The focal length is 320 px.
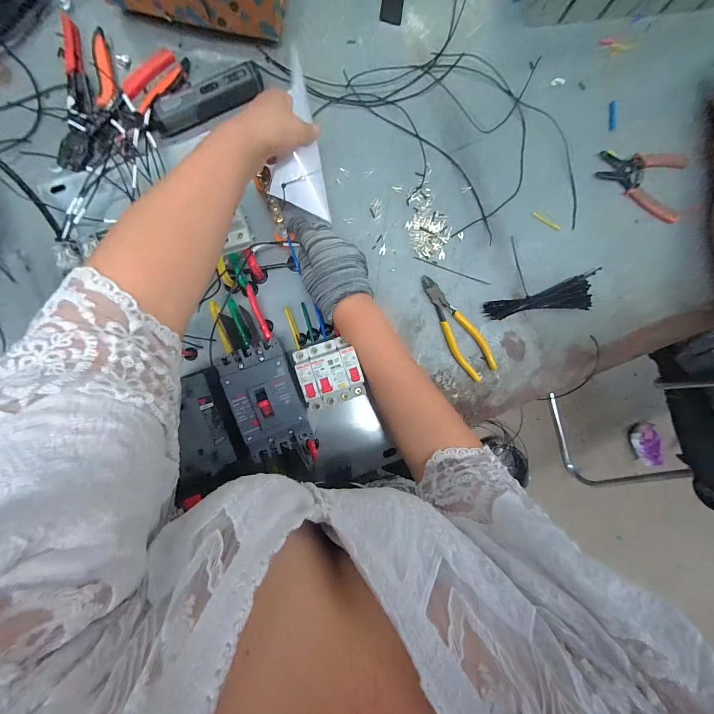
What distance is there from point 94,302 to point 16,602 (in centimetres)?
15.7

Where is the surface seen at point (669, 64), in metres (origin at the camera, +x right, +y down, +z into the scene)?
(0.510, -0.478, 0.518)

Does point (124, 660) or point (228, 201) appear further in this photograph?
point (228, 201)

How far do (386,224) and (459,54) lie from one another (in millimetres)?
288

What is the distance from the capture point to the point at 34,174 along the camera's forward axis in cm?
41.7

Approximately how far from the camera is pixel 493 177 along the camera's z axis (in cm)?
48.0

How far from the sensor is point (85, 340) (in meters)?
0.189

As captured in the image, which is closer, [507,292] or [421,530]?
[421,530]

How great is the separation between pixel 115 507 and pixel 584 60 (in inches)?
31.72

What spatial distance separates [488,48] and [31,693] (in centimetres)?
76.4

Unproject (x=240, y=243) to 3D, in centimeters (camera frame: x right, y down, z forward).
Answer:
(-14.1, -13.7, 38.2)

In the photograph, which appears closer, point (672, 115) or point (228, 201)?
point (228, 201)

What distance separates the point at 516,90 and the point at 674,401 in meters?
0.797

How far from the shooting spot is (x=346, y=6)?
1.546ft

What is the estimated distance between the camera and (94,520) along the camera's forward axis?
5.31 inches

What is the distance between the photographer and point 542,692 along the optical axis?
14.5cm

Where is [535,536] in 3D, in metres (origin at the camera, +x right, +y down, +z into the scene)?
(0.122, 0.123, 0.216)

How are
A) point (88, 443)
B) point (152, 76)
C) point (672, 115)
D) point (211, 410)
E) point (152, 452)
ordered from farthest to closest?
point (672, 115)
point (152, 76)
point (211, 410)
point (152, 452)
point (88, 443)

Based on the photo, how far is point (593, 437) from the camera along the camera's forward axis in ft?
4.023

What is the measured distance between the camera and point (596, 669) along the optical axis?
0.157 m

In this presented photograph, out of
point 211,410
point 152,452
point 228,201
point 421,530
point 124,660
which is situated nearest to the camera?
point 124,660

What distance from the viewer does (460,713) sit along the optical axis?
0.142m

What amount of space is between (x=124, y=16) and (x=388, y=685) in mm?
763
